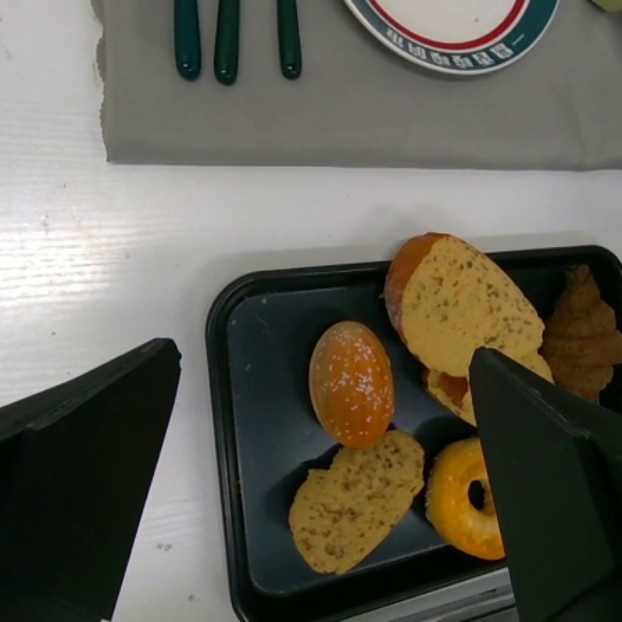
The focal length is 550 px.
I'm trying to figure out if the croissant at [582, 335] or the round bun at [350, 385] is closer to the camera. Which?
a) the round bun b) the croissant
a
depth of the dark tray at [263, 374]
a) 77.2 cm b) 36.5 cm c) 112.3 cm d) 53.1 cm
b
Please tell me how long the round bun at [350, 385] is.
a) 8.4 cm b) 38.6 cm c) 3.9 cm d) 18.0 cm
a
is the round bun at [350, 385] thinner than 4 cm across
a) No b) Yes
a
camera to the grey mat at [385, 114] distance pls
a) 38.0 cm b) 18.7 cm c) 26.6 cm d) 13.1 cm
a
